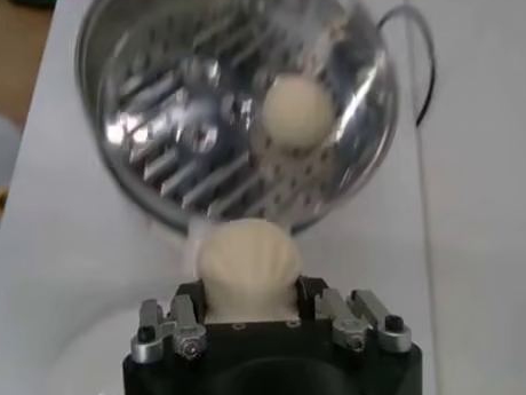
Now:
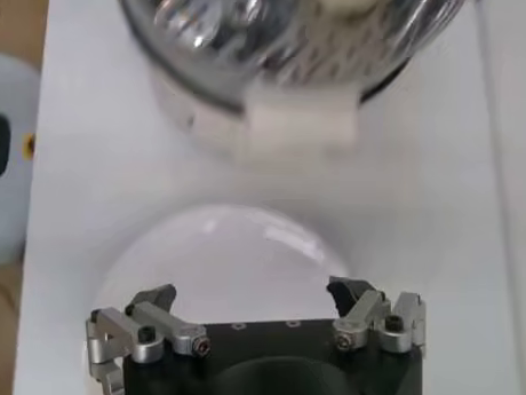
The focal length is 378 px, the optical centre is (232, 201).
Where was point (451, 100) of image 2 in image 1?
[389, 210]
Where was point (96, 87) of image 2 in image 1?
[67, 176]
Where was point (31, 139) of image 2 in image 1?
[2, 196]
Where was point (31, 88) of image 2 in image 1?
[9, 146]
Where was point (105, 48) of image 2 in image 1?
[81, 140]
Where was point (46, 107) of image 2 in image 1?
[17, 190]
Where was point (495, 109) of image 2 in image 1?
[427, 221]
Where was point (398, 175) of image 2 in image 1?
[339, 277]
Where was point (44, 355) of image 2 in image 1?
out of view
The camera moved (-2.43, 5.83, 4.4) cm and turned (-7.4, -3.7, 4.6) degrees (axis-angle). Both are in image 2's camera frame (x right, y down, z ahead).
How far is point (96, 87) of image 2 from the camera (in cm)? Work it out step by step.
In image 1: (67, 176)
Lens distortion: small
Corrected for the turn = (67, 176) rotated by (7.4, 3.7, -4.6) degrees = (90, 140)
Parallax in y = 140 − 87 = 53 px
Pixels from centre = 140 − 201 = -61 px
Depth = (focal length × move down − pixels from centre × move ahead) ÷ parallax = (378 × 5.83 − (-61) × 4.4) ÷ 53 = (2203.74 − (-268.4)) ÷ 53 = 2472.14 ÷ 53 = 46.6 cm
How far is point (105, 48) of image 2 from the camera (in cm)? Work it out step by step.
In image 1: (81, 140)
Lens distortion: small
Corrected for the turn = (81, 140) rotated by (7.4, 3.7, -4.6) degrees = (99, 102)
Parallax in y = 102 − 48 = 54 px
Pixels from centre = 102 − 201 = -99 px
Depth = (focal length × move down − pixels from centre × move ahead) ÷ parallax = (378 × 5.83 − (-99) × 4.4) ÷ 54 = (2203.74 − (-435.6)) ÷ 54 = 2639.34 ÷ 54 = 48.9 cm
